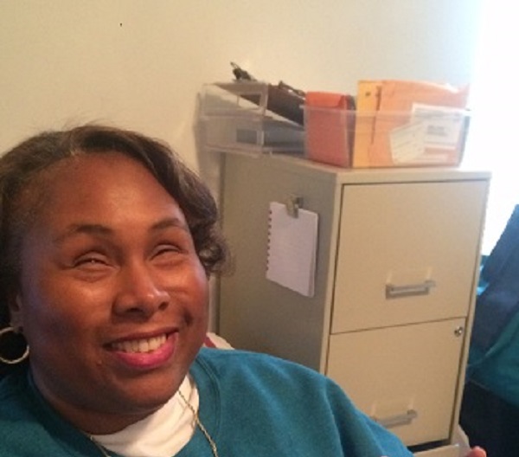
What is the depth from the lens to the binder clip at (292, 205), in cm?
136.0
